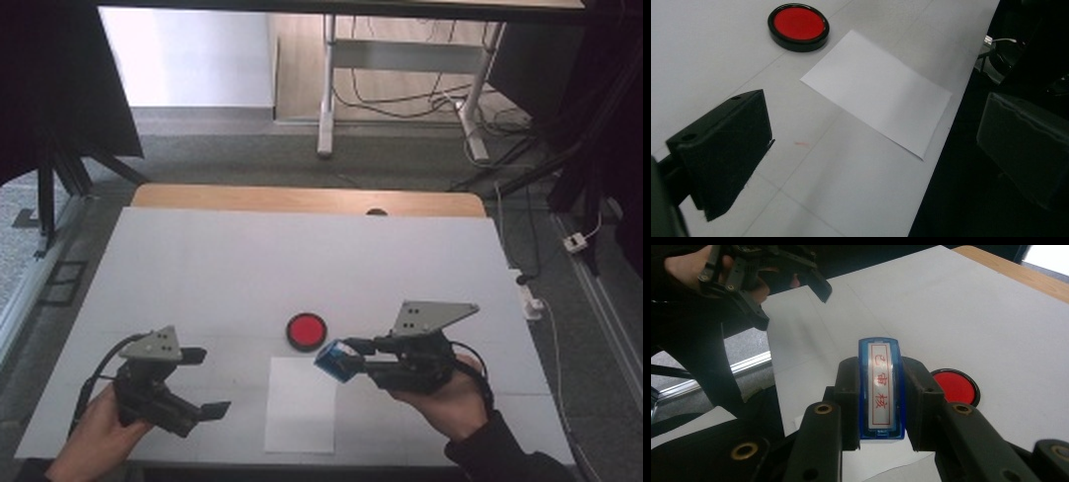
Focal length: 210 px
Out of the surface at column 886, row 45 and the sheet at column 878, row 91, which is closer in? Reply in plain English.

The sheet at column 878, row 91, by the look of it.

Out of the surface at column 788, row 110 and the surface at column 735, row 176, which is closer in? Reply in plain English.

The surface at column 735, row 176, by the look of it.

Out of the surface at column 831, row 208 and the surface at column 944, row 182, which is closer in? Reply in plain English.

The surface at column 831, row 208, by the look of it.

